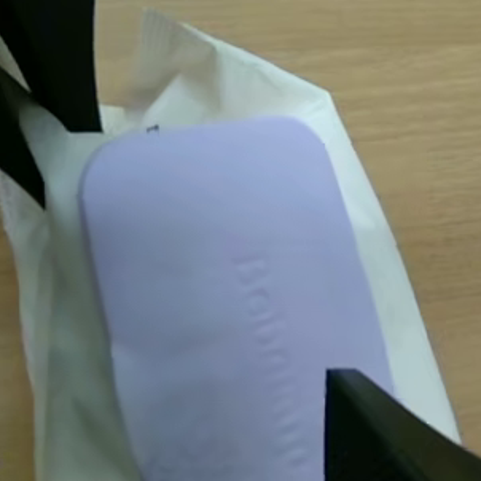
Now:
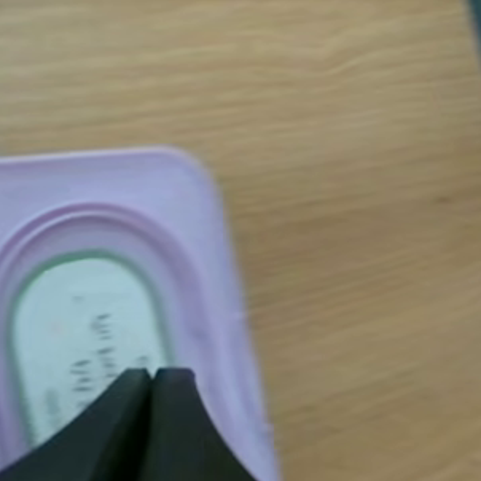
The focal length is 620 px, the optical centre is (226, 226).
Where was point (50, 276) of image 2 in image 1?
moved
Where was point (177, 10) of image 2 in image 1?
[434, 51]
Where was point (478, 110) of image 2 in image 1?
out of view
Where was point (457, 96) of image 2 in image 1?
out of view
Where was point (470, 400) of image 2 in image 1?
out of view
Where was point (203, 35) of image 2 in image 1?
[454, 71]
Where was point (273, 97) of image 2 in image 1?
out of view
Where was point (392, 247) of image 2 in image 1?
out of view
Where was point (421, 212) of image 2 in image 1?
out of view
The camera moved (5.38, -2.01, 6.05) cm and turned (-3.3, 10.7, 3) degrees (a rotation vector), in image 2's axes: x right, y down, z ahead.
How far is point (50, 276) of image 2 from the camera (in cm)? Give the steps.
Match in image 1: it moved, so can't triangulate
Estimated depth ~ 12.3 cm
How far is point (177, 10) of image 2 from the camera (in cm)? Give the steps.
Match in image 1: (434, 51)
Lens distortion: small
Without the rotation = (434, 51) rotated by (3.3, -10.7, -3) degrees = (304, 13)
Shift in x = 304 - 177 = 127 px
Pixels from centre = 304 - 226 = 78 px
Depth = (focal length * move right - pixels from centre * move ahead) / shift = (620 * 5.38 - 78 * 6.05) / 127 = (3335.6 - 471.9) / 127 = 2863.7 / 127 = 22.5 cm
